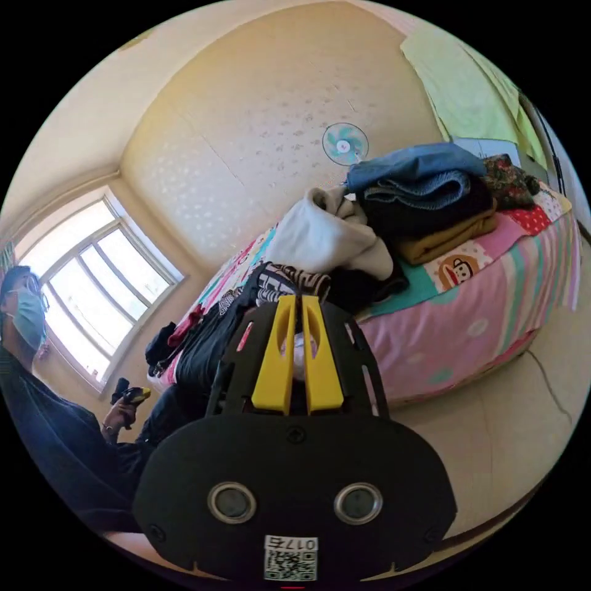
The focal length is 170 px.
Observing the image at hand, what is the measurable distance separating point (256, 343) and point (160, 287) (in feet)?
7.749

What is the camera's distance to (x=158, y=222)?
171.0 cm

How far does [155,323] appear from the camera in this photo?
1.424 meters

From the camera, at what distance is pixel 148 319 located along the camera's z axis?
4.523ft

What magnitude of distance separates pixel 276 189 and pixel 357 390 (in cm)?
171.4

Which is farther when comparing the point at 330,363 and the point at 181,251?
the point at 181,251

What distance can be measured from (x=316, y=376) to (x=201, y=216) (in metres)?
2.108

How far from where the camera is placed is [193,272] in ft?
6.536

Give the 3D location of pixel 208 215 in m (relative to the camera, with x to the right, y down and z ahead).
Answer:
(-0.941, -0.876, 1.639)

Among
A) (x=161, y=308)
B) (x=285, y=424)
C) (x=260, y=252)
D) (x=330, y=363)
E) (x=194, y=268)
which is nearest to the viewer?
(x=285, y=424)

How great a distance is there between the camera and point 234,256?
183.3 centimetres

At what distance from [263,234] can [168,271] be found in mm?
1330

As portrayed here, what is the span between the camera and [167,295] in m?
1.629

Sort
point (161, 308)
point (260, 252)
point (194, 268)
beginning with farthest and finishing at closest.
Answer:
1. point (194, 268)
2. point (161, 308)
3. point (260, 252)

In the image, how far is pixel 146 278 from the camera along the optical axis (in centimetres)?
162.7

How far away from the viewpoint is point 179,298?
68.12 inches

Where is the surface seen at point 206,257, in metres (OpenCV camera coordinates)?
(-1.128, -0.487, 1.998)

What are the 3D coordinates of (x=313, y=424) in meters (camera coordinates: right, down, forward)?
(0.006, 0.041, 0.046)

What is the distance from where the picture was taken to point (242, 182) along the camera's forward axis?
140.0 cm

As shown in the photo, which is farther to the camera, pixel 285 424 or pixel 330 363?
pixel 330 363

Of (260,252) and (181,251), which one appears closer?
(260,252)

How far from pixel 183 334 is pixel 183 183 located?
1633 millimetres

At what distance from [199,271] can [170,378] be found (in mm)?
1717
